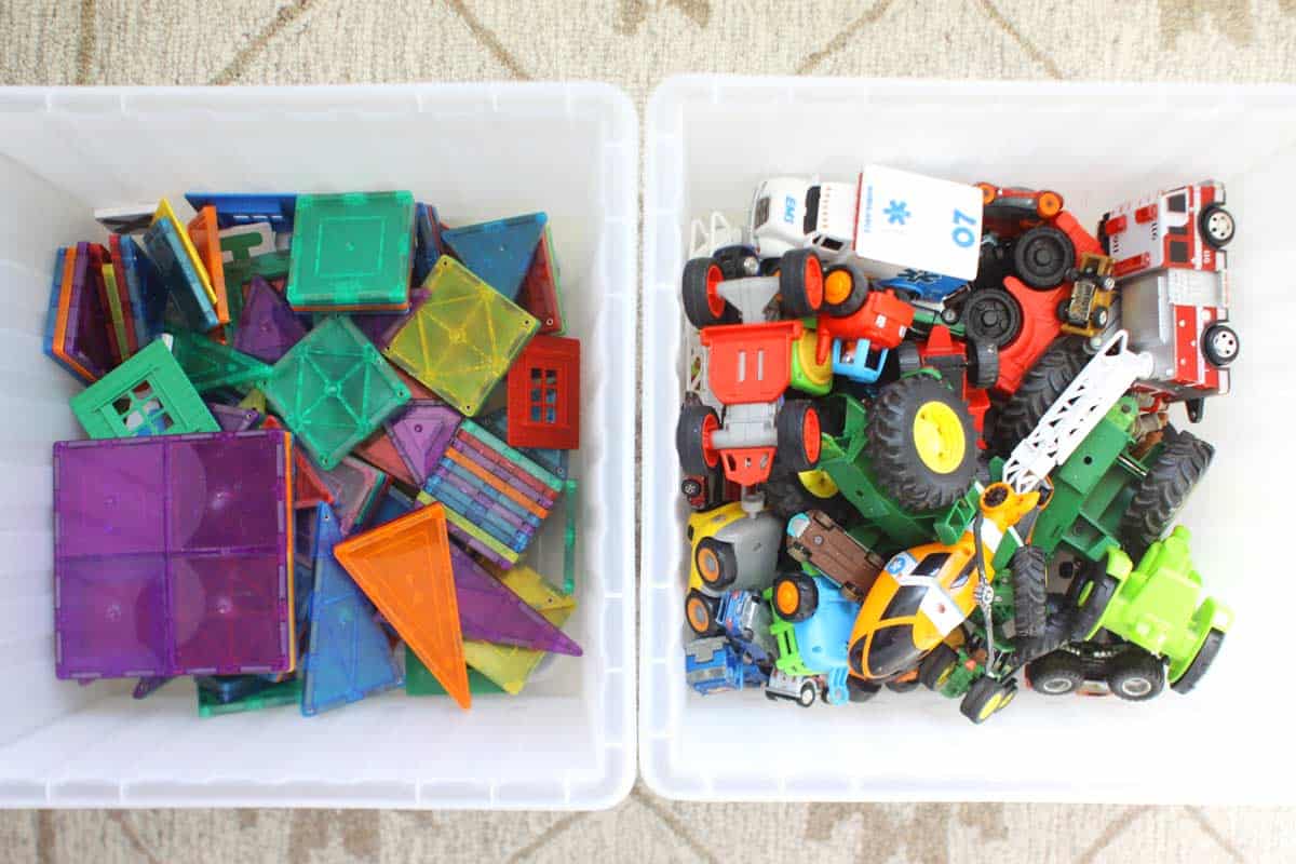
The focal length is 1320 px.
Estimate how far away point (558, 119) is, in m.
0.790
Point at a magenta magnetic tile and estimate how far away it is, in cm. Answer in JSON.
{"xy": [173, 554], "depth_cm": 83.4}
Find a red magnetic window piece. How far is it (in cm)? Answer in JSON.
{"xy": [545, 395], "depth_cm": 86.8}
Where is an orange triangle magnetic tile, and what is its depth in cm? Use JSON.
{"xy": [414, 590], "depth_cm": 83.8}
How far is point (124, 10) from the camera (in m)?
0.961
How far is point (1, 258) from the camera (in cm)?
80.9
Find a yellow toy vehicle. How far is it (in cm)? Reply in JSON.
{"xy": [932, 590], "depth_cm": 75.5}
